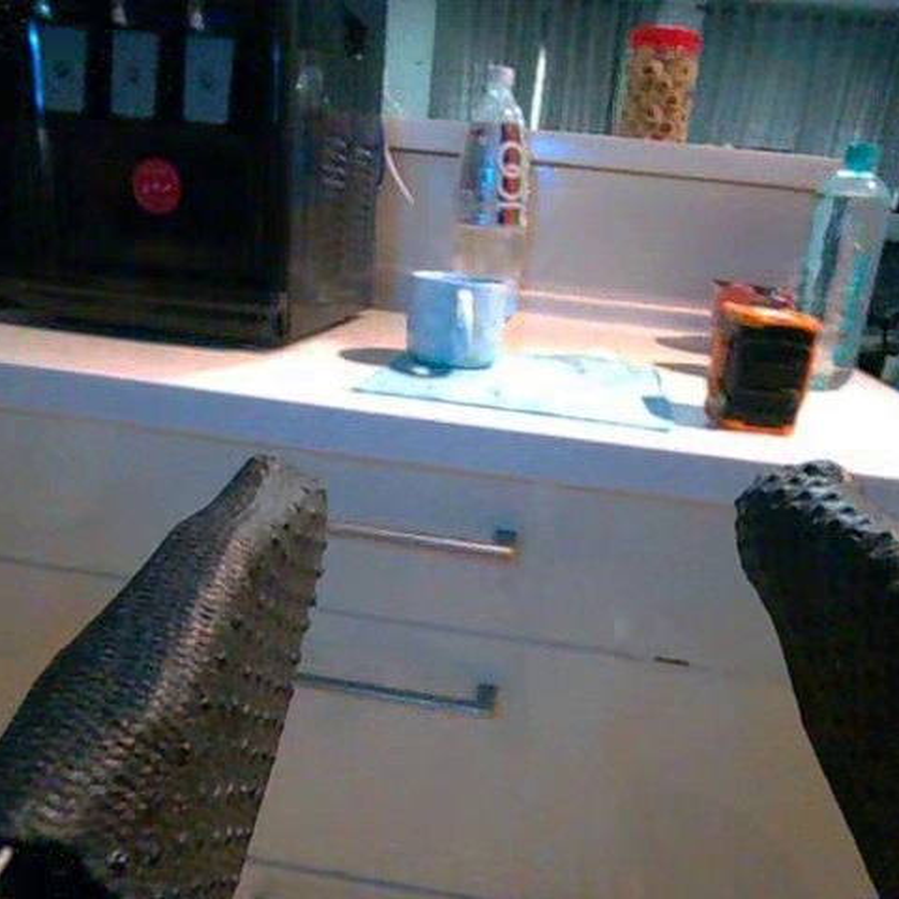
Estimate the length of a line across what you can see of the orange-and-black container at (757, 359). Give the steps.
Physical size ≈ 6.9 cm
Endpoints: (711, 351), (812, 370)
Size in pixels = √((812 − 711)² + (370 − 351)²) = 103 px
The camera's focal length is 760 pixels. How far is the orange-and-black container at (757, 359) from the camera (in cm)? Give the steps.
Distance from the camera = focal length × physical size / size in pixels = 760 × 6.9 / 103 = 50.9 cm
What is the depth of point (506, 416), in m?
0.489
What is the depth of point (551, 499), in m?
0.474
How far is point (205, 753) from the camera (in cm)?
6.3
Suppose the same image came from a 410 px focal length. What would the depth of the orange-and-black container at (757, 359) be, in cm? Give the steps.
Distance from the camera = focal length × physical size / size in pixels = 410 × 6.9 / 103 = 27.5 cm
